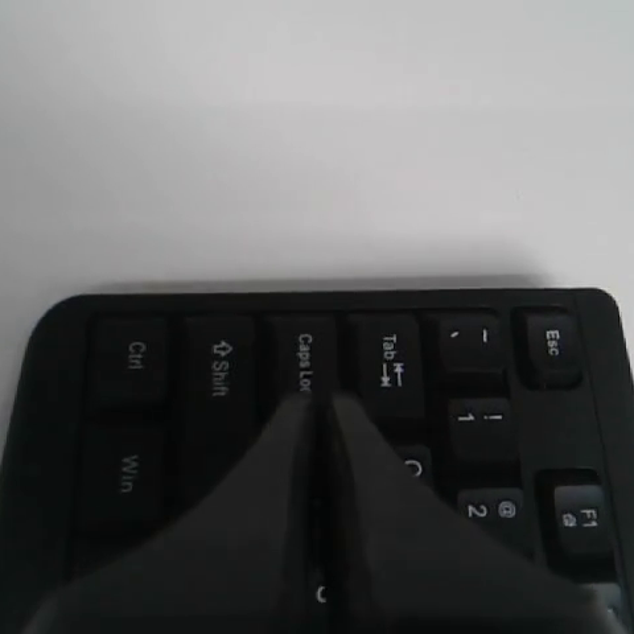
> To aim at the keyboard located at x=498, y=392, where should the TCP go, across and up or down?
Right by 0.041 metres, up by 0.001 metres.
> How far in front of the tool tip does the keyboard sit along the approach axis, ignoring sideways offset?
Approximately 0.028 metres.
